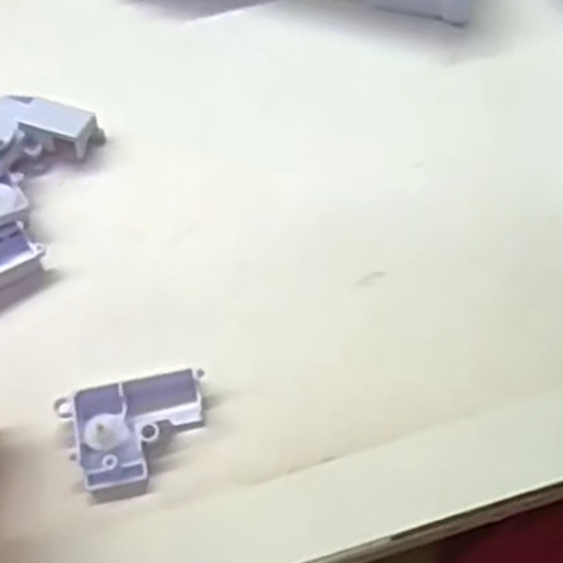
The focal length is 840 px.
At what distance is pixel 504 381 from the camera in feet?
0.99

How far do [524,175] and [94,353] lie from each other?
0.19 m

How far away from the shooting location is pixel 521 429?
292mm

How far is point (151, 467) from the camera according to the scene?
29.0 centimetres

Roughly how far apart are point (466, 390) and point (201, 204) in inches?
5.17

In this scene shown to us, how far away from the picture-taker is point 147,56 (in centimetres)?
38.4

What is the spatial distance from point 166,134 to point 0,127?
0.07 m

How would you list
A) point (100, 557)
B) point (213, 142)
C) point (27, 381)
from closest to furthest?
point (100, 557) < point (27, 381) < point (213, 142)

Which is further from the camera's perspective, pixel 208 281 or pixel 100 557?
pixel 208 281

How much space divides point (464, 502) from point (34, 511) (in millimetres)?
149

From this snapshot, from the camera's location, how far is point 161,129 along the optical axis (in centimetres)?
36.6

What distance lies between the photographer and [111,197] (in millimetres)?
350

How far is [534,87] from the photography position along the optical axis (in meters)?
0.37

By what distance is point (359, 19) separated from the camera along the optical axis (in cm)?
38.8

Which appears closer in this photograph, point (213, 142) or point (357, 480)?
point (357, 480)

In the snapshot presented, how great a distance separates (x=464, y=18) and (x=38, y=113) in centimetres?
18.7

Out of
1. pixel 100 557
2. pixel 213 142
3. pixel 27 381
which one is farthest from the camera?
pixel 213 142

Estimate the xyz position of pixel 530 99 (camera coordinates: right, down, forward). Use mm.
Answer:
(106, -76, 364)

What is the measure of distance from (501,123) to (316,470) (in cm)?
16.9

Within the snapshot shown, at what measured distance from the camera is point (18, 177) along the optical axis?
34.2 cm

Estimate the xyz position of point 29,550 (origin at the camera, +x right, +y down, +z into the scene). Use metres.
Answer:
(-0.086, 0.092, 0.280)

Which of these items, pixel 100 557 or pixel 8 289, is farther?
pixel 8 289

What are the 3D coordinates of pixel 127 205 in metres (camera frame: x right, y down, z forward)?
(-0.063, -0.030, 0.348)
